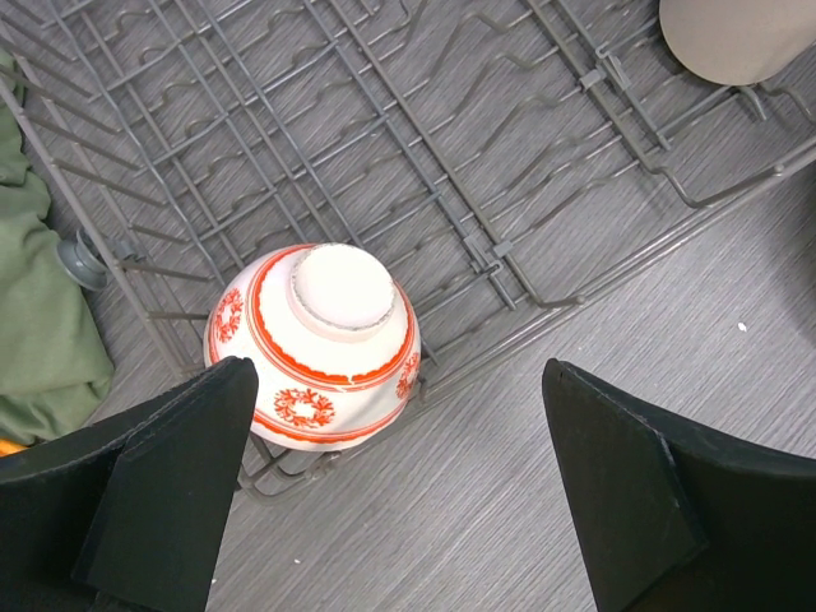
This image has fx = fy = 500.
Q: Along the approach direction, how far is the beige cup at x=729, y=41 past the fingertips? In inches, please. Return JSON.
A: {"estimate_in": 7.8}
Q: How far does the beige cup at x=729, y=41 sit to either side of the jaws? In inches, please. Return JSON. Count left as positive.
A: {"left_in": -7.0}
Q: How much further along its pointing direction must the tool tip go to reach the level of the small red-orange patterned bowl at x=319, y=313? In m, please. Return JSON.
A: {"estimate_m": 0.055}
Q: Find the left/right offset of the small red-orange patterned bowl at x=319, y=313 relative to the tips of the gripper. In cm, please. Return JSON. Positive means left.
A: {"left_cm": 3.5}
